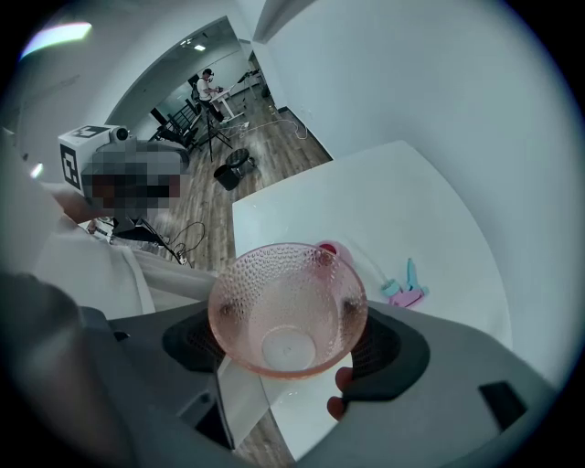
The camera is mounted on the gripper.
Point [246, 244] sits 1.1 ft from the camera.
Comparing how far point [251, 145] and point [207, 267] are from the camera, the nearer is point [207, 267].
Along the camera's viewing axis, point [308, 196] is 1.1 ft out.
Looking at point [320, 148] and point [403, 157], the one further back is point [320, 148].
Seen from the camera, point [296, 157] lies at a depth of 5.3 ft.
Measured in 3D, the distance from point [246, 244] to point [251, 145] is 7.6 ft.
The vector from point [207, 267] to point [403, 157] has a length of 5.5 ft.
